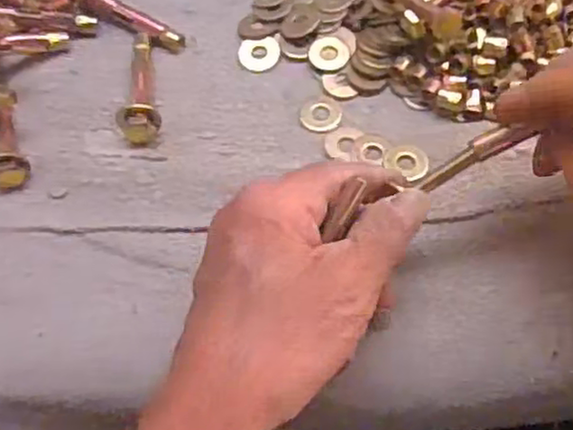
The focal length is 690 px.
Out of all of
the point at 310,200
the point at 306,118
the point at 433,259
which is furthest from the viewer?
the point at 306,118

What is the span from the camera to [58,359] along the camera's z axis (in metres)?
0.290

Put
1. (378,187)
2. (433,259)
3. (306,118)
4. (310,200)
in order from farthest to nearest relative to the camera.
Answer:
1. (306,118)
2. (433,259)
3. (378,187)
4. (310,200)

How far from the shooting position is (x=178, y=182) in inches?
12.62

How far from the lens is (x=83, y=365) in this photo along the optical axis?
0.956 feet

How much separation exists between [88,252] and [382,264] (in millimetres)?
134

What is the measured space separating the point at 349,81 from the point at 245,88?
0.053m

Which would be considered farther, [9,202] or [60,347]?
[9,202]

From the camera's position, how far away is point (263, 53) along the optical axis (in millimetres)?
357

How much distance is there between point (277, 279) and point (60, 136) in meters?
0.167

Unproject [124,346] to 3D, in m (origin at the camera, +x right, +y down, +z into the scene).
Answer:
(-0.068, 0.055, 0.292)

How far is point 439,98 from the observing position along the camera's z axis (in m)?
0.325

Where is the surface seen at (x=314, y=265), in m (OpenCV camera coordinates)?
(0.009, 0.017, 0.232)

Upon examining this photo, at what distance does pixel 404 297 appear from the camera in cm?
29.1

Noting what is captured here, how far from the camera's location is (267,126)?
33.9 centimetres

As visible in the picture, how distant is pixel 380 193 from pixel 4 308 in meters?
0.164

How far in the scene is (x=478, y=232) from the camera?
0.991 feet

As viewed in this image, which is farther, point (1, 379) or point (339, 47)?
point (339, 47)

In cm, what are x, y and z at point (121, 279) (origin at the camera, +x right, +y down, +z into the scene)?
(-7.1, 2.8, 30.0)

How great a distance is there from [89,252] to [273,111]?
111 millimetres

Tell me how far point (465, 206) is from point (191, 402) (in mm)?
154

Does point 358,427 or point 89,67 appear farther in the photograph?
point 89,67

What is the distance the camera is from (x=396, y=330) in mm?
288
